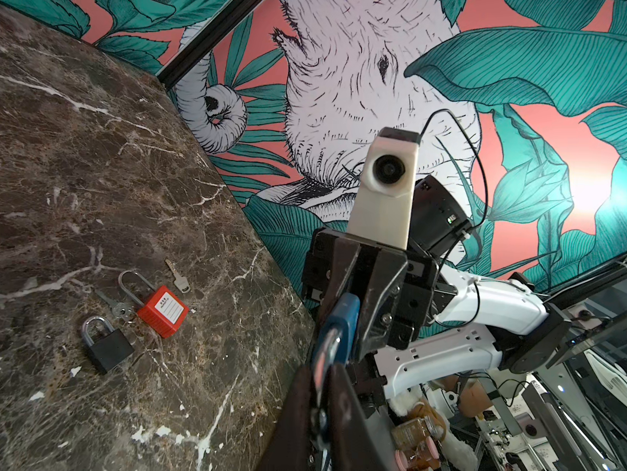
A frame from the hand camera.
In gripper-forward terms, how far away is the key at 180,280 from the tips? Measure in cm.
25.3 centimeters
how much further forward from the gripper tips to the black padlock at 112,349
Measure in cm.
12.1 centimeters
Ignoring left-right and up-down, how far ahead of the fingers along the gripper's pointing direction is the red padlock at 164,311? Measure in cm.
18.1 centimeters
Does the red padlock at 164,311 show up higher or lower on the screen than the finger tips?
higher
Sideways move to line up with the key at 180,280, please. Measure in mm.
left 196 millimeters
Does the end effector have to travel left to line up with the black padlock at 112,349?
yes
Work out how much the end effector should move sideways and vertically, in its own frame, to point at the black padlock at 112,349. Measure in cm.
left 19.7 centimeters, then down 12.6 centimeters
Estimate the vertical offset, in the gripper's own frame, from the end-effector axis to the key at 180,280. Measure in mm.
down 150 millimeters
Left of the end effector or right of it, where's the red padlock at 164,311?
left
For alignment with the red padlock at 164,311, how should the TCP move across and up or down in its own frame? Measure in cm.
left 17.9 centimeters, then down 13.7 centimeters
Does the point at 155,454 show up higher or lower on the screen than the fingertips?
lower
